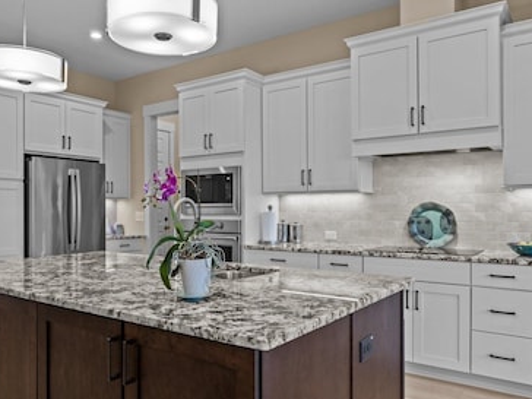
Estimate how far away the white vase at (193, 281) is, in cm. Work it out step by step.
Edge pixels: (195, 258), (195, 299)
True span ≈ 14.4 cm
Apparent span = 299 − 258 = 41 px
Focal length ≈ 490 px
Depth = focal length × true span ÷ apparent span = 490 × 14.4 ÷ 41 = 172.1 cm
